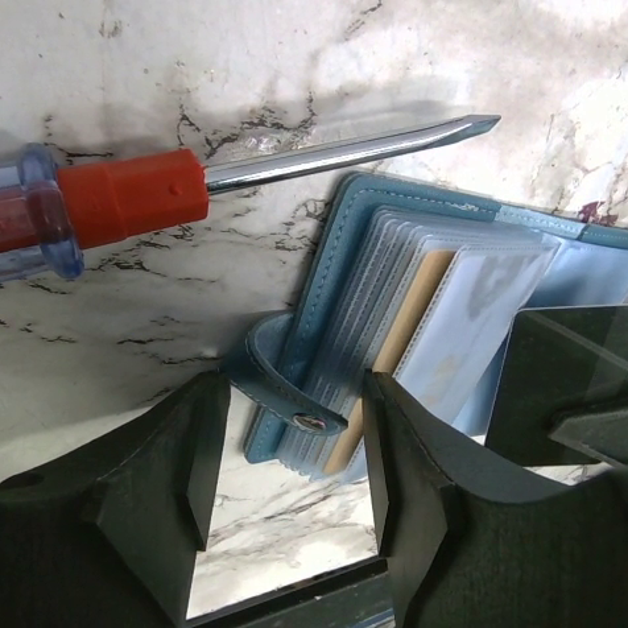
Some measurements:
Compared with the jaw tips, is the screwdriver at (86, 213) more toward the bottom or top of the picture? Top
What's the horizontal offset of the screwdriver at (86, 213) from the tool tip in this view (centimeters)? Left 3 cm
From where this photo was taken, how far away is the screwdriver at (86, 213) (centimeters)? ~9 cm
